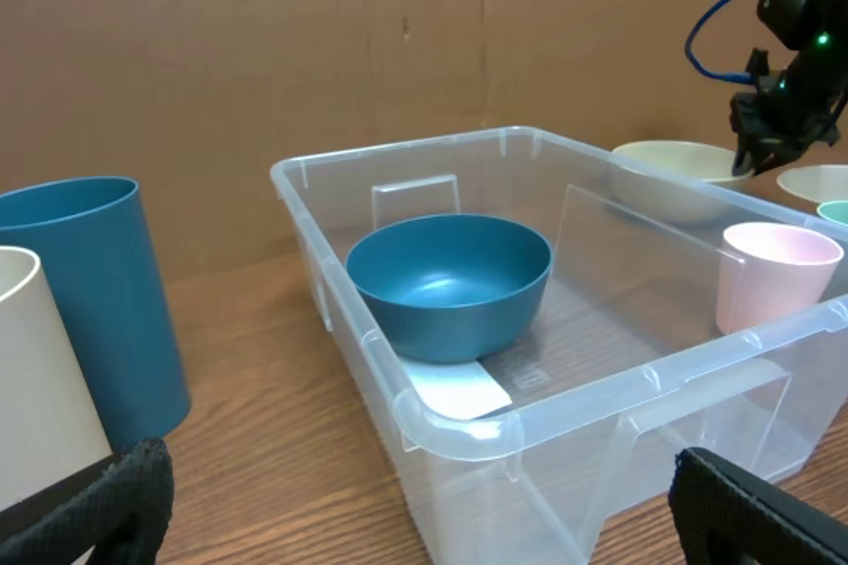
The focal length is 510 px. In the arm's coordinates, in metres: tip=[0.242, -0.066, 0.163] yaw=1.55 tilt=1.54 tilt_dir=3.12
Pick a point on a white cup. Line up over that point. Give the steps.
White cup: at (10, 421)
Where the gripper would land: below the picture
Gap right in the picture ≈ -0.172 m
Gap up in the picture ≈ 0.086 m
Picture right, in the arm's axes = (cos(yaw), sin(yaw)) = (cos(1.55), sin(1.55)) = (0.021, 1.000)
Picture up, in the arm's axes = (-sin(yaw), cos(yaw)) = (-1.000, 0.021)
Move = gap right × picture right + gap up × picture up = -0.172 × (0.021, 1.000) + 0.086 × (-1.000, 0.021) = (-0.090, -0.170) m
Target = tip + move = (0.242, -0.066) + (-0.090, -0.170) = (0.152, -0.236) m
Length of the move = √((-0.090)² + (-0.170)²) = 0.192 m
Lined up already (within 0.02 m)? 0.192 ≥ 0.02, so no
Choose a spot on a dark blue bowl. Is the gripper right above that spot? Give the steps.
Dark blue bowl: at (449, 272)
Where the gripper would land: below the picture
Gap right in the picture ≈ 0.015 m
Gap up in the picture ≈ 0.369 m
Picture right, in the arm's axes = (cos(yaw), sin(yaw)) = (cos(1.55), sin(1.55)) = (0.021, 1.000)
Picture up, in the arm's axes = (-sin(yaw), cos(yaw)) = (-1.000, 0.021)
Move = gap right × picture right + gap up × picture up = 0.015 × (0.021, 1.000) + 0.369 × (-1.000, 0.021) = (-0.369, 0.023) m
Target = tip + move = (0.242, -0.066) + (-0.369, 0.023) = (-0.127, -0.043) m
Length of the move = √((-0.369)² + 0.023²) = 0.370 m
Lined up (within 0.02 m)? 0.370 ≥ 0.02, so no
